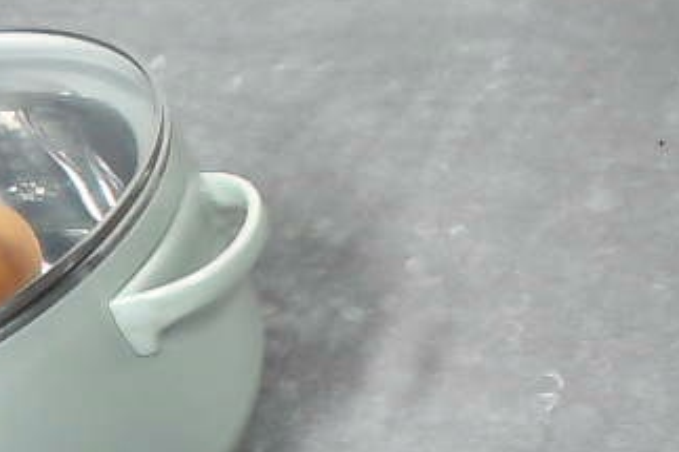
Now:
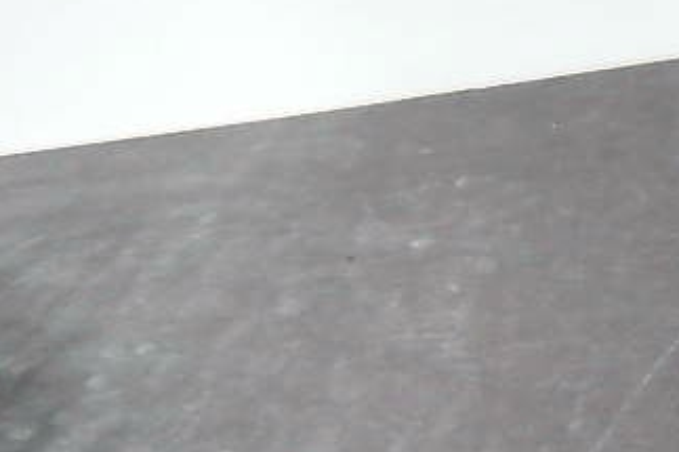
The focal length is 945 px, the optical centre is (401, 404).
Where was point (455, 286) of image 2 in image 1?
out of view
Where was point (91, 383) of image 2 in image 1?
[411, 265]
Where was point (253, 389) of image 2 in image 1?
[573, 301]
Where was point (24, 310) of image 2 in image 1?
[329, 160]
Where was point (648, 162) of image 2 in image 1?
out of view
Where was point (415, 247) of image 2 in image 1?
out of view
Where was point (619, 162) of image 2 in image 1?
out of view
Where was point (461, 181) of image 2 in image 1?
out of view
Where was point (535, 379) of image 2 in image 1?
out of view
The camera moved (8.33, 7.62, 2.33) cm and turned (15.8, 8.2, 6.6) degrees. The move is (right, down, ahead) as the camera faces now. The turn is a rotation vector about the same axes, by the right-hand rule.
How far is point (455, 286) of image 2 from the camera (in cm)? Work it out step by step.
Same point in image 1: out of view, so can't triangulate
Depth ≈ 47.2 cm
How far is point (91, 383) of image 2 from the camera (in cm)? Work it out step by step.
Same point in image 1: (411, 265)
Lens distortion: small
Without the rotation = (411, 265) rotated by (-15.8, -8.2, -6.6) degrees = (274, 535)
Parallax in x = 274 - 91 = 183 px
Pixels from centre = 274 - 401 = -127 px
Depth = (focal length · move right - pixels from centre · move ahead) / parallax = (945 · 8.33 - (-127) · 2.33) / 183 = (7871.85 - (-295.91)) / 183 = 8167.76 / 183 = 44.6 cm
